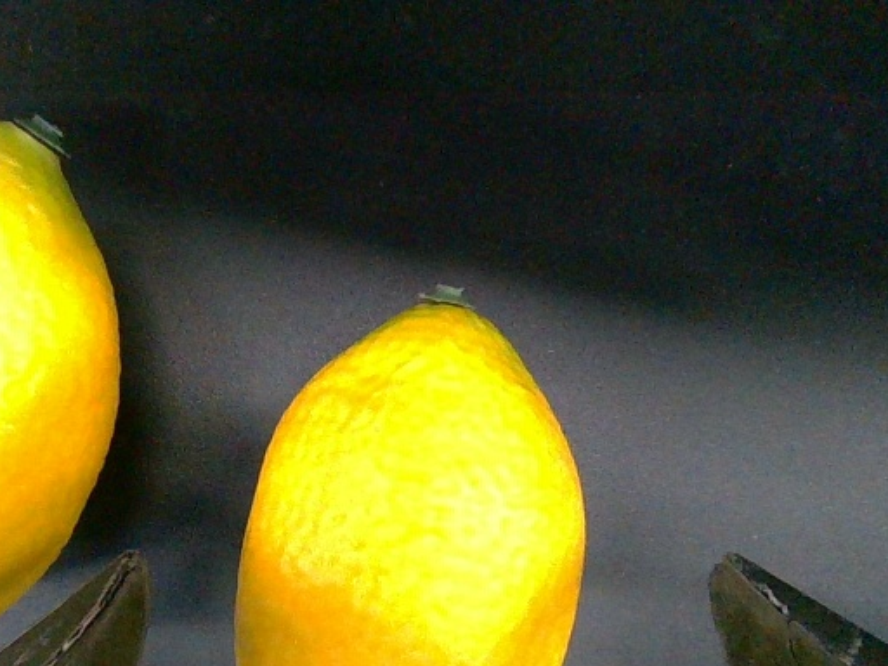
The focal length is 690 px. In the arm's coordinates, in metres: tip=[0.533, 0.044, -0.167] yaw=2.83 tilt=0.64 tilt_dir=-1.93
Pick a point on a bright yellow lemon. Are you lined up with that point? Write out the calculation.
Bright yellow lemon: at (411, 555)
Spot straight below the gripper: (422, 578)
Gap right in the image ≈ -0.002 m
Gap up in the image ≈ 0.004 m
Image right, in the arm's axes = (cos(yaw), sin(yaw)) = (cos(2.83), sin(2.83)) = (-0.952, 0.307)
Image up, in the arm's axes = (-sin(yaw), cos(yaw)) = (-0.307, -0.952)
Move = gap right × image right + gap up × image up = -0.002 × (-0.952, 0.307) + 0.004 × (-0.307, -0.952) = (0.001, -0.004) m
Target = tip + move = (0.533, 0.044) + (0.001, -0.004) = (0.534, 0.040) m
Distance to move = √(0.001² + (-0.004)²) = 0.004 m
Lined up (within 0.02 m)? 0.004 < 0.02, so yes
